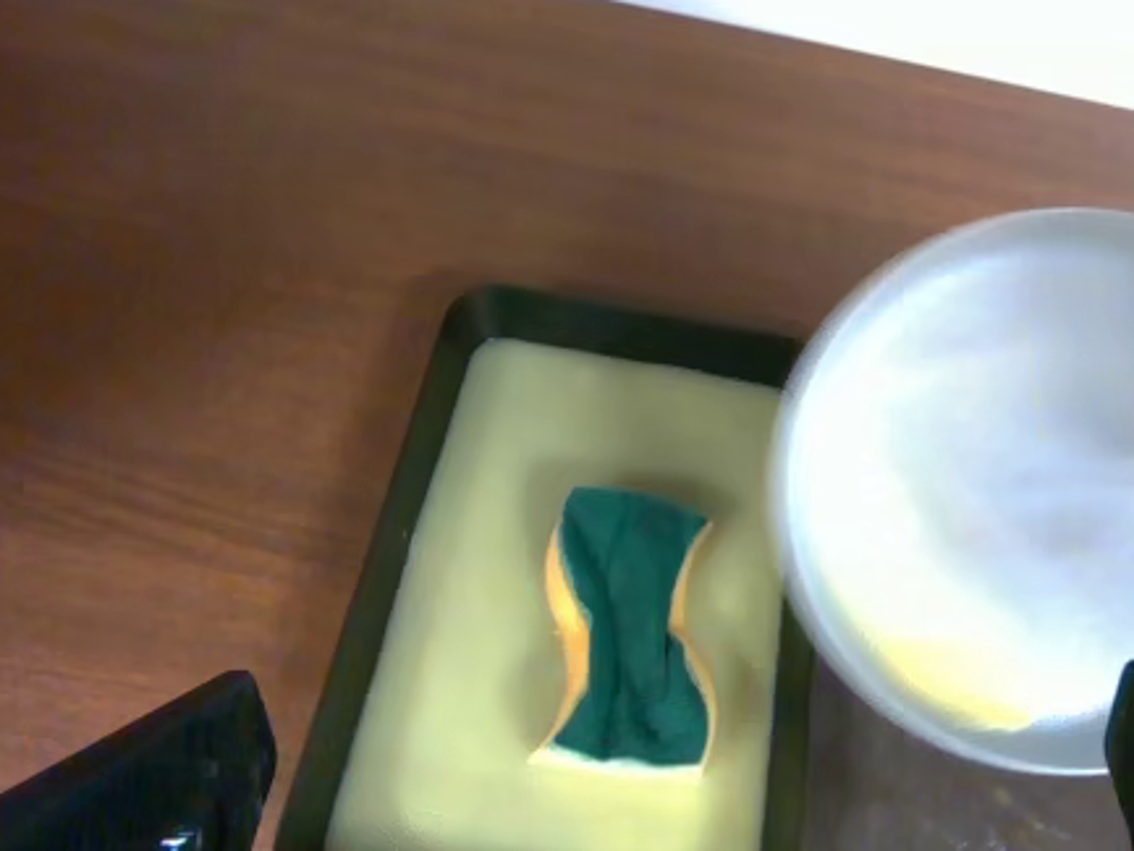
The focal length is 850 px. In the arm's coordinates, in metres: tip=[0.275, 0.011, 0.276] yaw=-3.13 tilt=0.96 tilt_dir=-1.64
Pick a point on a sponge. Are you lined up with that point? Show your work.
Sponge: at (637, 708)
Where the gripper would land if lowered vertically: (606, 829)
Gap right in the image ≈ 0.009 m
Gap up in the image ≈ 0.043 m
Image right, in the arm's axes = (cos(yaw), sin(yaw)) = (cos(-3.13), sin(-3.13)) = (-1.000, -0.012)
Image up, in the arm's axes = (-sin(yaw), cos(yaw)) = (0.012, -1.000)
Move = gap right × image right + gap up × image up = 0.009 × (-1.000, -0.012) + 0.043 × (0.012, -1.000) = (-0.008, -0.043) m
Target = tip + move = (0.275, 0.011) + (-0.008, -0.043) = (0.267, -0.032) m
Distance to move = √((-0.008)² + (-0.043)²) = 0.044 m
Lined up (within 0.02 m)? 0.044 ≥ 0.02, so no
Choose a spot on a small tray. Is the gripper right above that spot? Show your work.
Small tray: at (498, 310)
Where the gripper would land if lowered vertically: (606, 829)
Gap right in the image ≈ -0.069 m
Gap up in the image ≈ 0.235 m
Image right, in the arm's axes = (cos(yaw), sin(yaw)) = (cos(-3.13), sin(-3.13)) = (-1.000, -0.012)
Image up, in the arm's axes = (-sin(yaw), cos(yaw)) = (0.012, -1.000)
Move = gap right × image right + gap up × image up = -0.069 × (-1.000, -0.012) + 0.235 × (0.012, -1.000) = (0.072, -0.234) m
Target = tip + move = (0.275, 0.011) + (0.072, -0.234) = (0.347, -0.223) m
Distance to move = √(0.072² + (-0.234)²) = 0.245 m
Lined up (within 0.02 m)? 0.245 ≥ 0.02, so no
